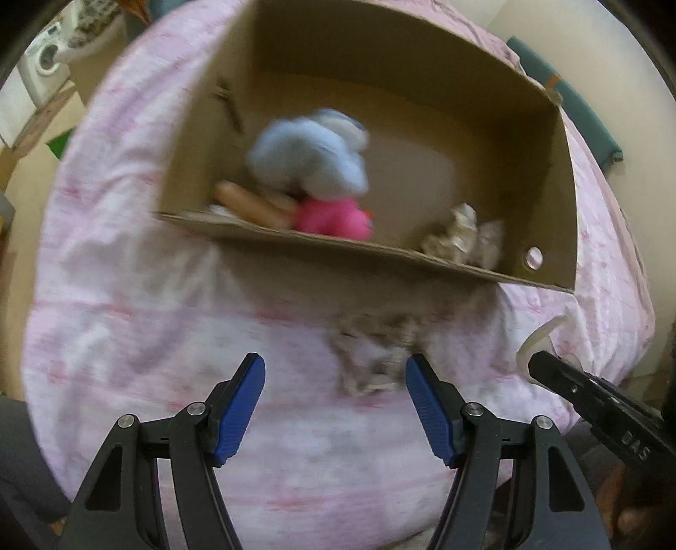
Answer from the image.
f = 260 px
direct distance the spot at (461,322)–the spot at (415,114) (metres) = 0.206
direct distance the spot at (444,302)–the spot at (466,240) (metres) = 0.056
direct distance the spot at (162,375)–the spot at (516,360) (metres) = 0.240
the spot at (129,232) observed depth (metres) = 0.148
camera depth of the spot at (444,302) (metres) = 0.205
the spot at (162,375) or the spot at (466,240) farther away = spot at (466,240)
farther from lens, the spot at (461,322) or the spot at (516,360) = spot at (461,322)
